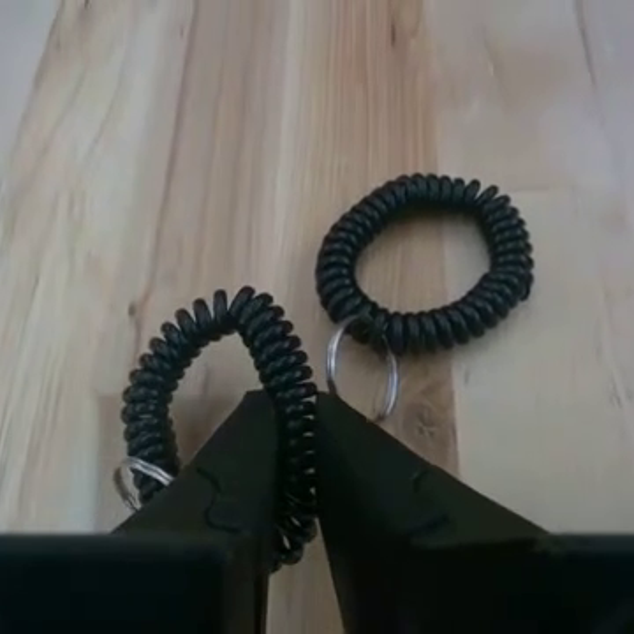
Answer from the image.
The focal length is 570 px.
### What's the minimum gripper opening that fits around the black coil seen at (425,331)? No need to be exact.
5cm

